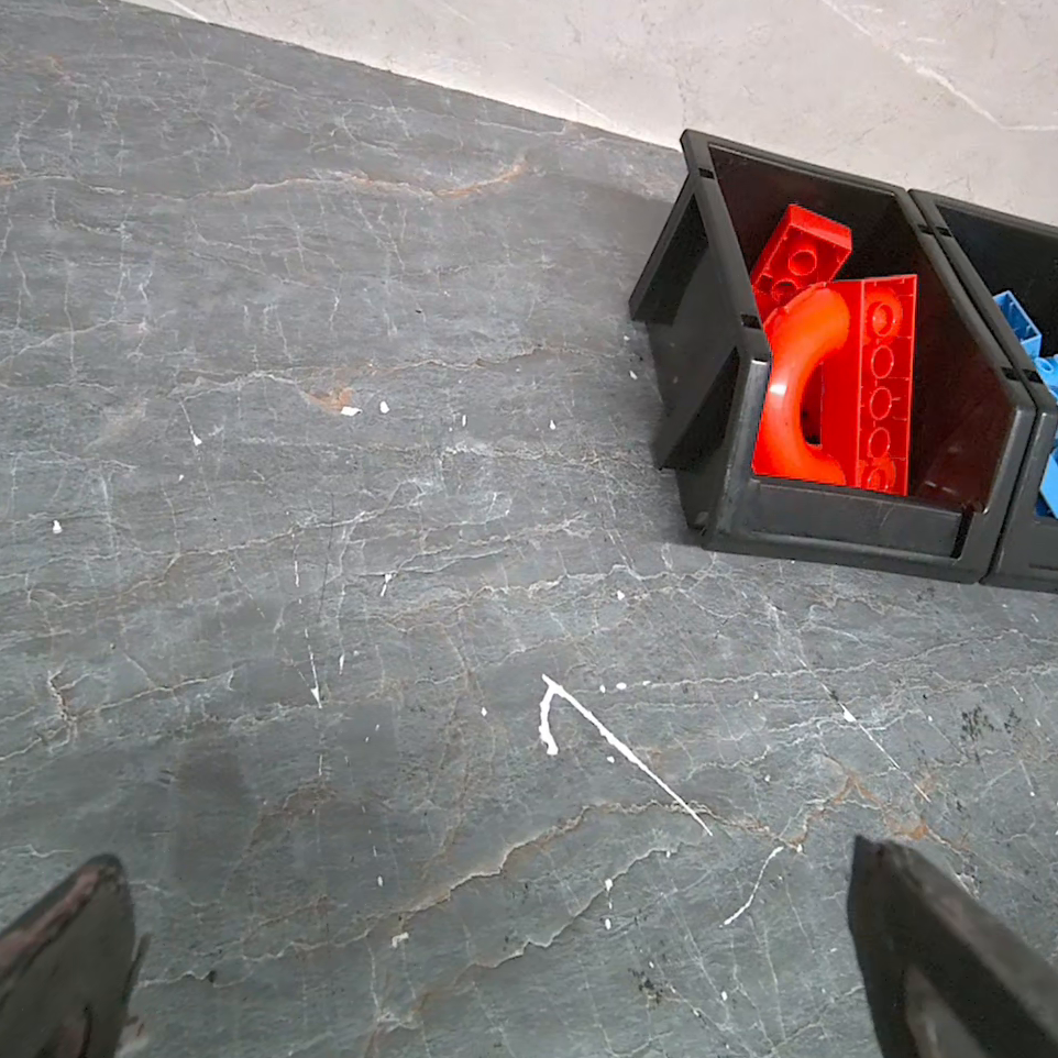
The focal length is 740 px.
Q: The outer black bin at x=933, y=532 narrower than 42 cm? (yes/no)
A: Yes.
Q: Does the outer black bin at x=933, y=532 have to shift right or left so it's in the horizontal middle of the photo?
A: Left.
